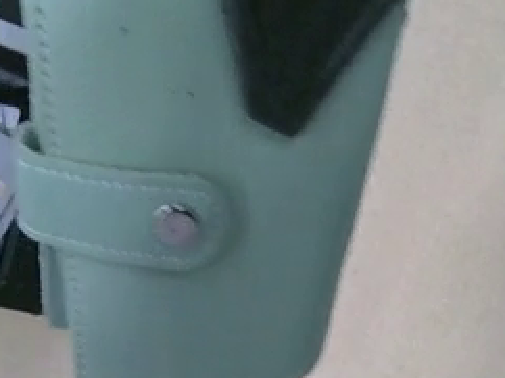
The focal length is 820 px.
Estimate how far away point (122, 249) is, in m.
0.172
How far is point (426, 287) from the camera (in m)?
0.384
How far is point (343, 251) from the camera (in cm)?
19.6
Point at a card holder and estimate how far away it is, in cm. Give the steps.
Position in the image: (193, 228)
Opposite edges: (18, 162), (364, 178)
Apparent size = sqrt((364 - 18)^2 + (178 - 162)^2) = 346 px
Actual size ≈ 7.6 cm
Depth = focal length * actual size / apparent size = 820 * 7.6 / 346 = 18.0 cm
